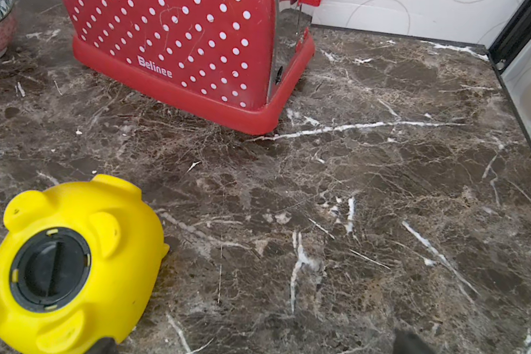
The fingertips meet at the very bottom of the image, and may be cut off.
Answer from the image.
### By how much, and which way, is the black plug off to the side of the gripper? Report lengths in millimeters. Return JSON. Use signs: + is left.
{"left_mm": 128}

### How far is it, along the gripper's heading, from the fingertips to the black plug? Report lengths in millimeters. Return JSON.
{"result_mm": 90}

